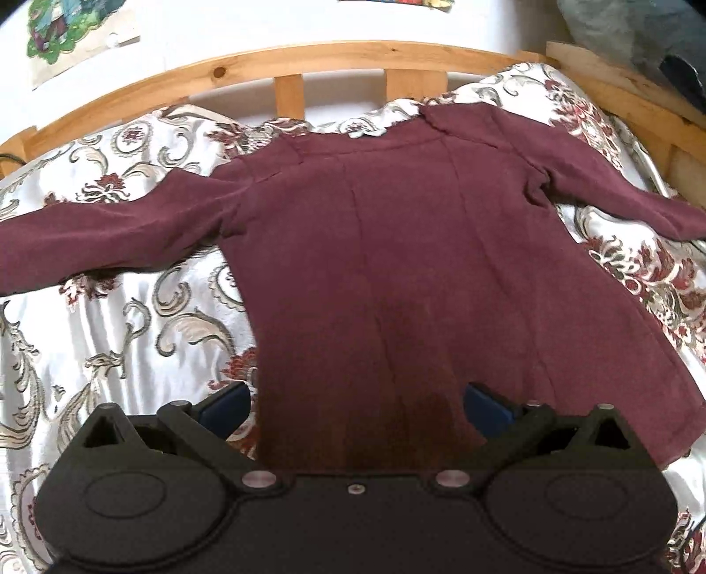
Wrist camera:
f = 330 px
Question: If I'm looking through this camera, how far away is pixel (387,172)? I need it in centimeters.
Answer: 34.1 cm

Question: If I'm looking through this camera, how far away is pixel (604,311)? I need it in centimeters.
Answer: 22.1 cm

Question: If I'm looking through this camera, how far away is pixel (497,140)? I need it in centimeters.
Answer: 35.9 cm

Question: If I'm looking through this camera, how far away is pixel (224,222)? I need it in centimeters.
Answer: 29.4 cm

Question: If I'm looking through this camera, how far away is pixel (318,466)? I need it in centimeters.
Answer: 17.1 cm

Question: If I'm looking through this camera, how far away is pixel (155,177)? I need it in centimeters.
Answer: 34.0 cm

